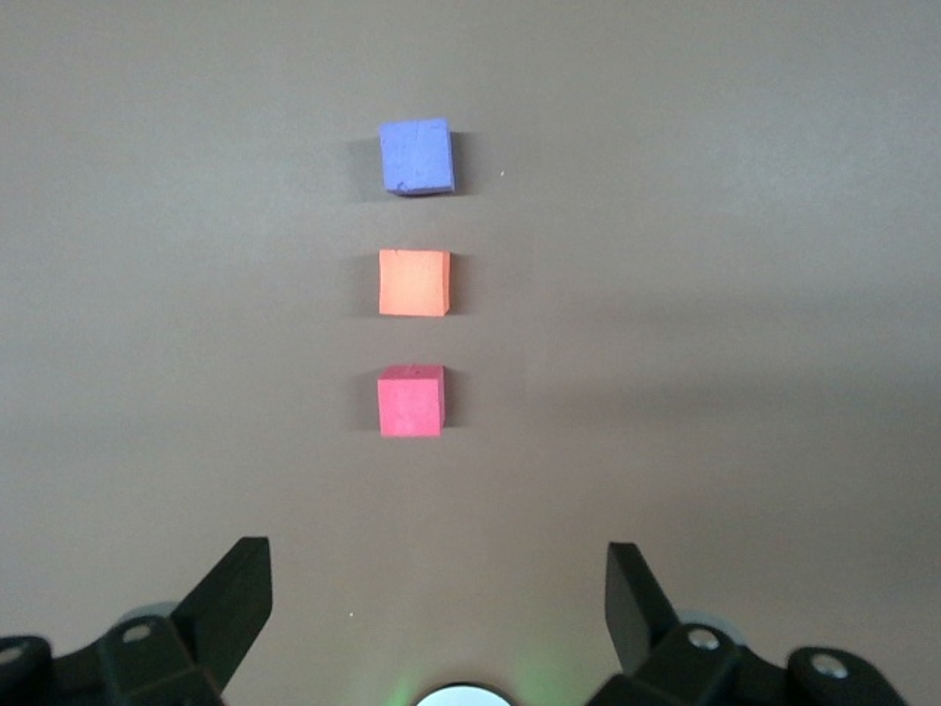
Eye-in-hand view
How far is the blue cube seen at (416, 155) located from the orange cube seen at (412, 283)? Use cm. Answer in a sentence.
The actual distance between the blue cube seen at (416, 155) and the orange cube seen at (412, 283) is close to 11.6 centimeters.
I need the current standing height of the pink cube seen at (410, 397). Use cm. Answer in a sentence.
In this pose, the height of the pink cube seen at (410, 397) is 5.8 centimeters.
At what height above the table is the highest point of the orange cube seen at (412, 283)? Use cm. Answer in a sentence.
Measured up from the table, the highest point of the orange cube seen at (412, 283) is at 6.0 centimeters.
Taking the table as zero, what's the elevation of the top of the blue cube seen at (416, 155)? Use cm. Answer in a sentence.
Measured up from the table, the highest point of the blue cube seen at (416, 155) is at 5.8 centimeters.
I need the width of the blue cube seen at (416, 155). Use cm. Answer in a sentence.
A grasp on the blue cube seen at (416, 155) requires a jaw opening of about 6.1 centimeters.
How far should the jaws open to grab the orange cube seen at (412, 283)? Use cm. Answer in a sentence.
The real-world width of the orange cube seen at (412, 283) is close to 6.5 centimeters.
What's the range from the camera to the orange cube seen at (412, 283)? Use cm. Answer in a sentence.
The depth at the orange cube seen at (412, 283) is 53.8 centimeters.
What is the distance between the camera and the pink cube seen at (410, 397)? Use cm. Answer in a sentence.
The pink cube seen at (410, 397) has a depth from the camera of 56.3 centimeters.
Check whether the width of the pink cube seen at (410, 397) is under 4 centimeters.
no
